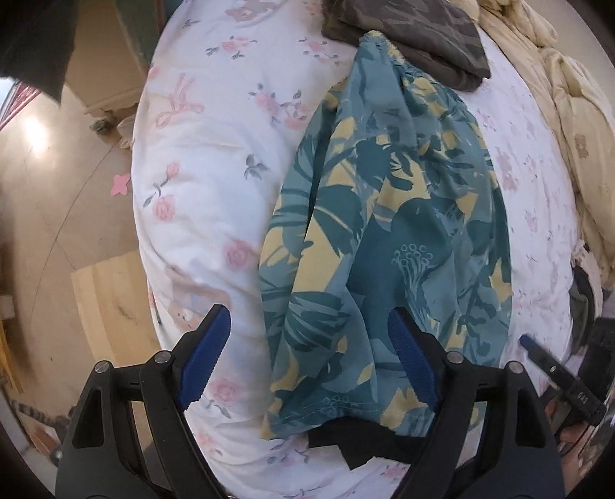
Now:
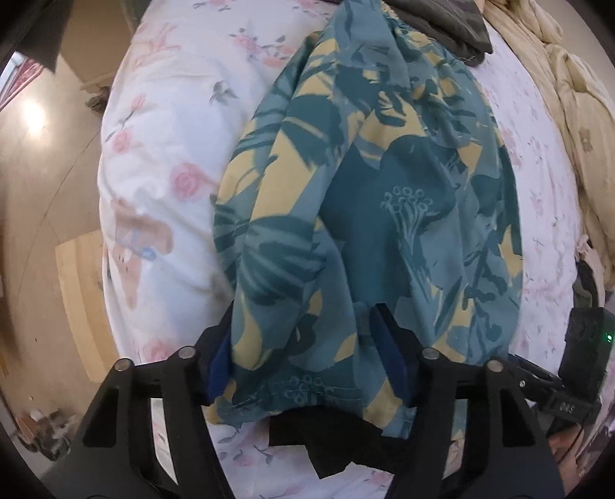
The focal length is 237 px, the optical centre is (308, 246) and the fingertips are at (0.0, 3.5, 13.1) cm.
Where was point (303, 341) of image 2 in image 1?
[332, 372]
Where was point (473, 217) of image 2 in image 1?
[467, 259]
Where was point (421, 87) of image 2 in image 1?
[426, 144]
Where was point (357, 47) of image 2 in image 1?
[371, 112]
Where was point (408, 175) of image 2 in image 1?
[413, 232]
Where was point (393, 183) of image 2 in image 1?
[401, 241]
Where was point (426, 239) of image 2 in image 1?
[427, 284]
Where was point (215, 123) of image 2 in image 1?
[253, 198]
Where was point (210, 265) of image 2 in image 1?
[261, 320]
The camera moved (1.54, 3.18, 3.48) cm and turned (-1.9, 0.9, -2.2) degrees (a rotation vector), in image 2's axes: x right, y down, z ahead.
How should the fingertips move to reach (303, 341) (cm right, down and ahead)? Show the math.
Match in image 1: (332, 372)
Lens distortion: too large to triangulate
Estimated depth ~ 10.2 cm
Right of the camera ~ -0.2 cm
Down from the camera ~ 4.3 cm
Offset = (right, down, depth) - fingertips = (-0.2, 4.3, 10.2) - (0.0, 3.5, 13.1) = (-0.2, 0.8, -2.9) cm
Would the fingertips close on that exact spot? maybe
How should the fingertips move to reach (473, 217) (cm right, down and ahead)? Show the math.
Match in image 1: (467, 259)
Lens distortion: too large to triangulate
Estimated depth ~ 14.7 cm
Right of the camera ~ 12.5 cm
Down from the camera ~ -2.2 cm
Offset = (right, down, depth) - fingertips = (12.5, -2.2, 14.7) - (0.0, 3.5, 13.1) = (12.5, -5.7, 1.6) cm
Would the fingertips close on that exact spot? no
